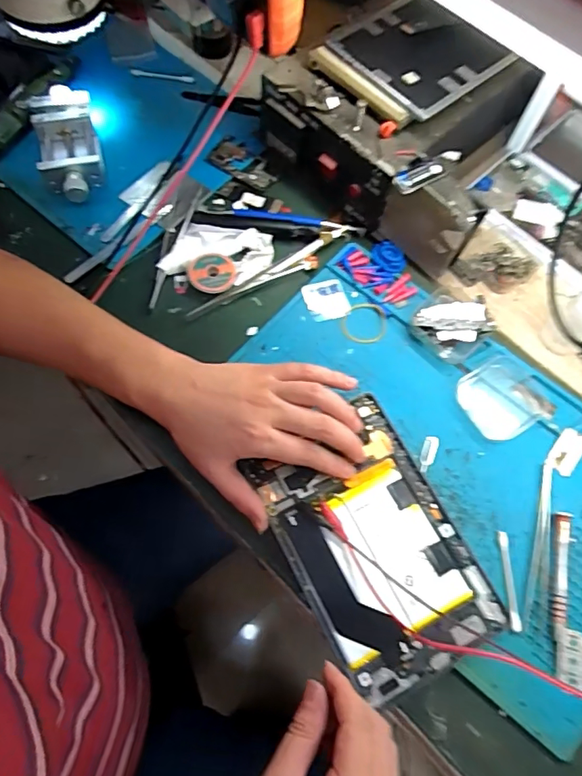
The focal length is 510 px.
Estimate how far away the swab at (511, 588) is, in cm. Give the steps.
Opposite edges: (501, 531), (517, 633)
Real size ≈ 7.9 cm
Size in the image = √((517 − 501)² + (633 − 531)²) = 103 px
Depth = focal length × real size ÷ size in the image = 510 × 7.9 ÷ 103 = 39.1 cm
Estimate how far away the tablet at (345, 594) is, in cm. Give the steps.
Opposite edges: (246, 459), (391, 701)
Real size ≈ 21.6 cm
Size in the image = √((391 − 246)² + (701 − 459)²) = 282 px
Depth = focal length × real size ÷ size in the image = 510 × 21.6 ÷ 282 = 39.1 cm
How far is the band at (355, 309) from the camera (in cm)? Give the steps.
Opposite edges: (340, 323), (386, 323)
Real size ≈ 4.2 cm
Size in the image = 386 − 340 = 46 px
Depth = focal length × real size ÷ size in the image = 510 × 4.2 ÷ 46 = 46.6 cm
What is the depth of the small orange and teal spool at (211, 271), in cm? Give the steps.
Opposite edges: (186, 274), (237, 274)
Real size ≈ 4.8 cm
Size in the image = 237 − 186 = 51 px
Depth = focal length × real size ÷ size in the image = 510 × 4.8 ÷ 51 = 48.0 cm
